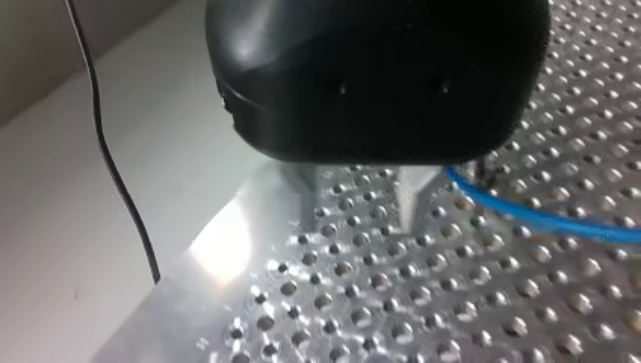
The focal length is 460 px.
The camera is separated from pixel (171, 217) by 136.6 cm.
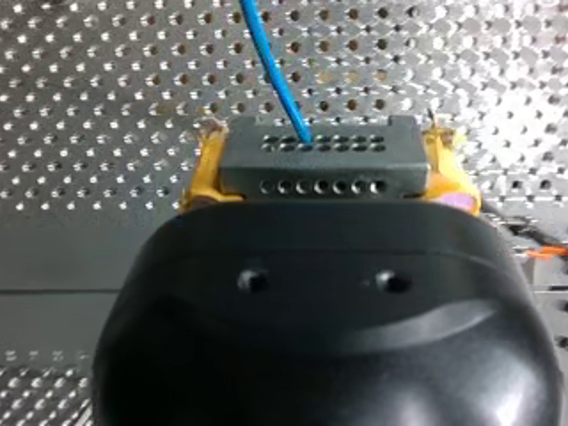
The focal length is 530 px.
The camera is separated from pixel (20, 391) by 45.6 cm.
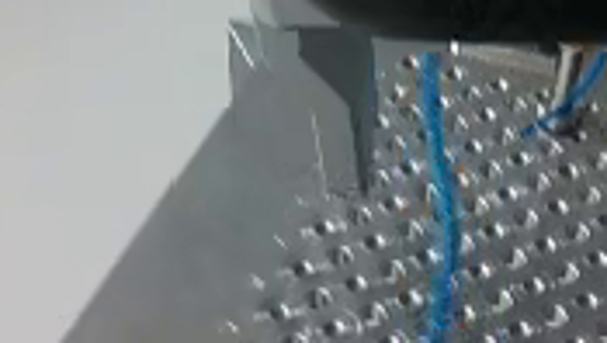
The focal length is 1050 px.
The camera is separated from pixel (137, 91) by 149.3 cm.
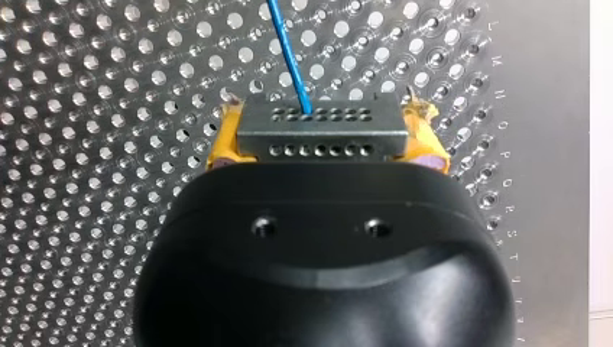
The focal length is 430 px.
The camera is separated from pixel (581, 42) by 24.6 cm.
